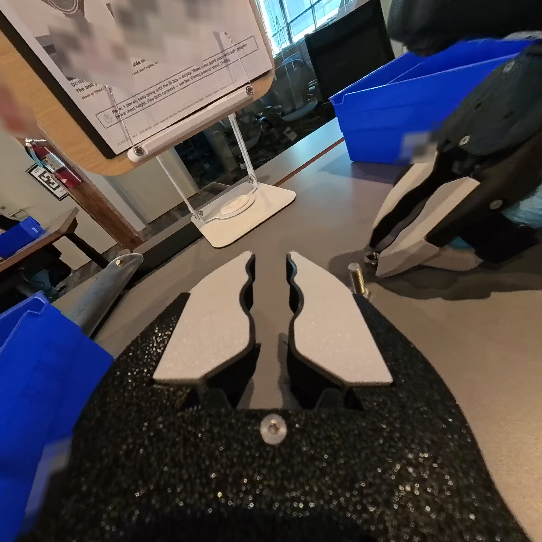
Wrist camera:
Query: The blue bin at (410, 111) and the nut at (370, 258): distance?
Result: around 7.5in
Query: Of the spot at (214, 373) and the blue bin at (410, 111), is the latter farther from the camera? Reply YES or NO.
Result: YES
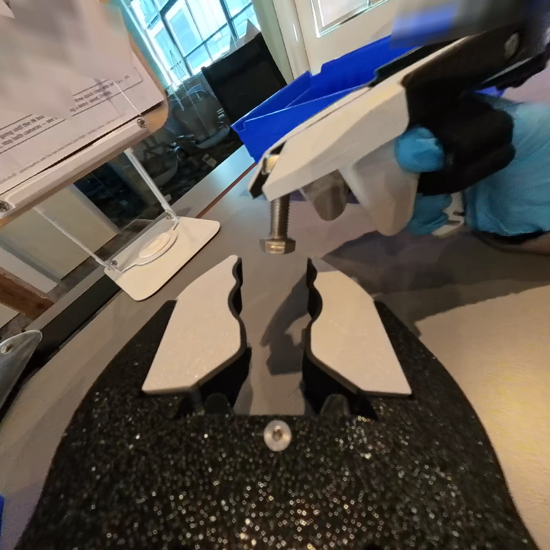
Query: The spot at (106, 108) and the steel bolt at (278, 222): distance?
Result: around 14.1in
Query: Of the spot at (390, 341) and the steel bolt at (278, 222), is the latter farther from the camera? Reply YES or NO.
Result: YES
